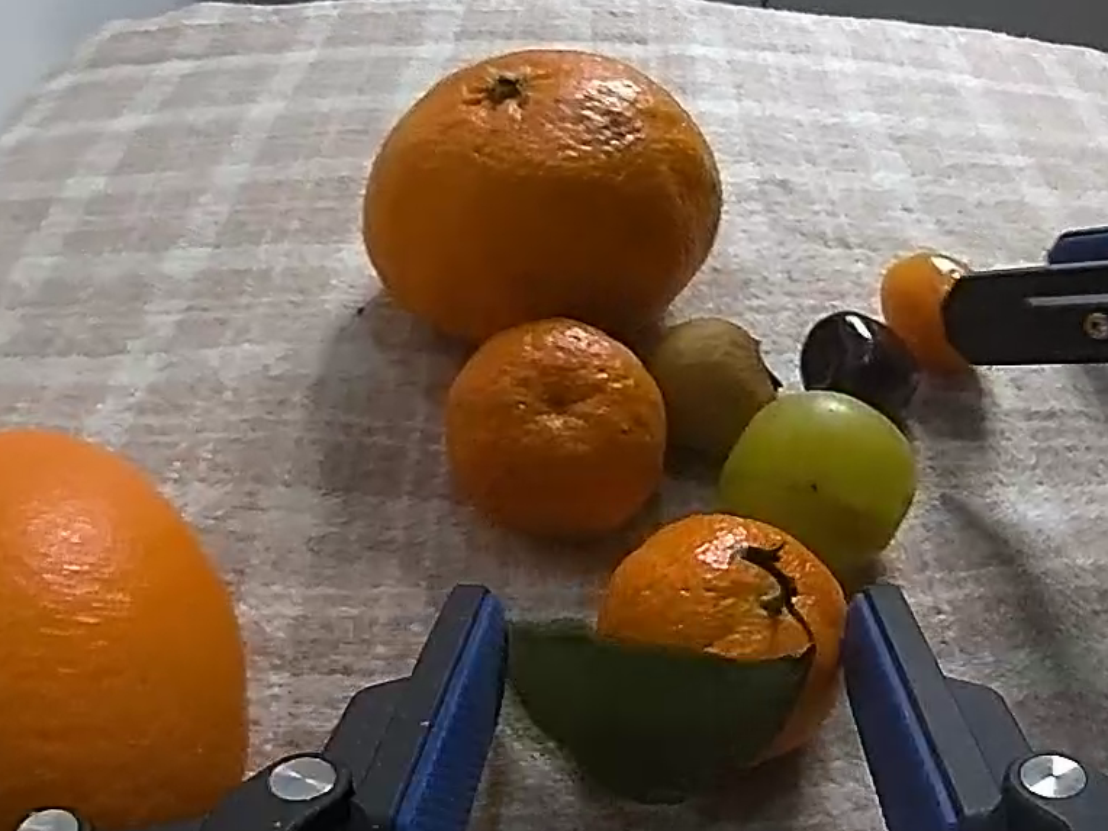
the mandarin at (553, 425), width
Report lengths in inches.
1.5
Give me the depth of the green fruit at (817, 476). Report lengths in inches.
5.5
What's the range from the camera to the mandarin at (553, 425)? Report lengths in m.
0.140
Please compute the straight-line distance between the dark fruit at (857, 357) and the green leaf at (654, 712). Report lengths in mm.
89
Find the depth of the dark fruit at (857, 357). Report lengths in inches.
6.7
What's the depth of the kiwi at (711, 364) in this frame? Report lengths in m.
0.163
